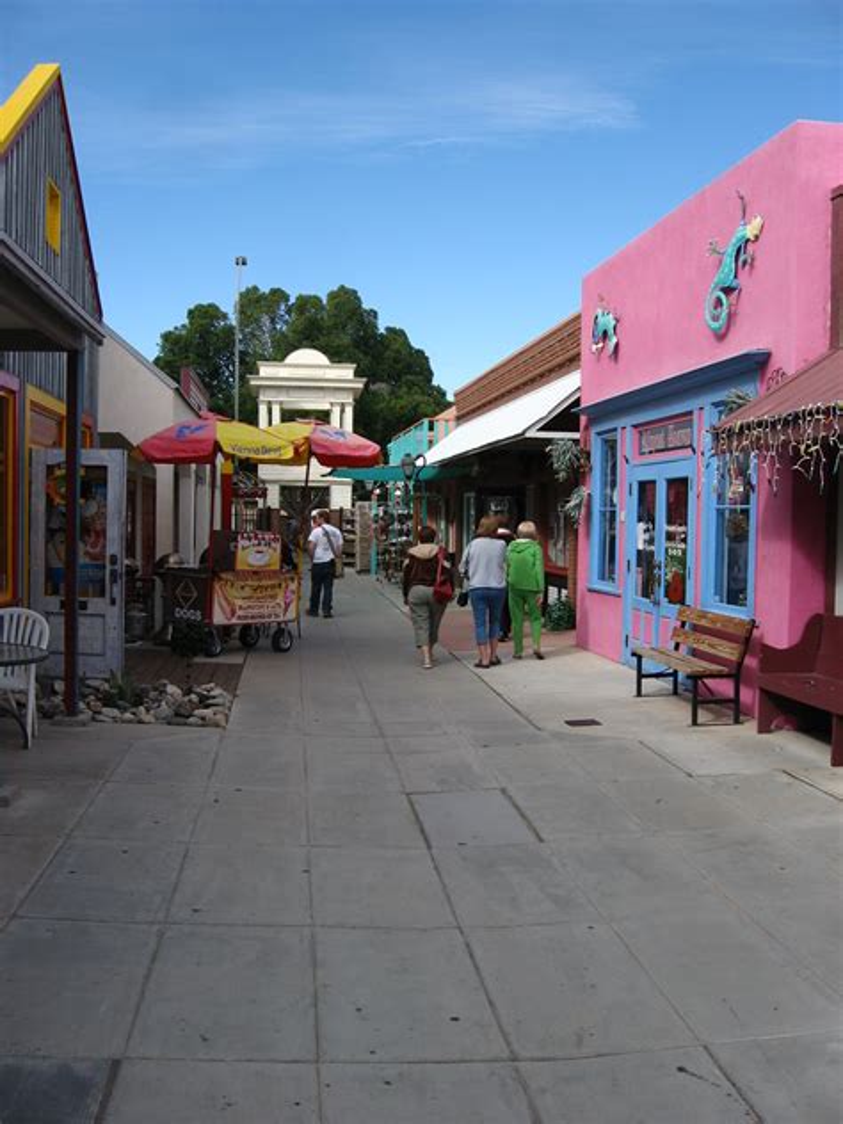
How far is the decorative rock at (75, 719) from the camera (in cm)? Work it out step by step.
Opposite edges: (53, 719), (91, 719)
Real size ≈ 28.3 cm
Size in the image = 91 - 53 = 38 px
Focal length ≈ 1110 px
Depth = focal length · real size / size in the image = 1110 · 28.3 / 38 = 826.7 cm
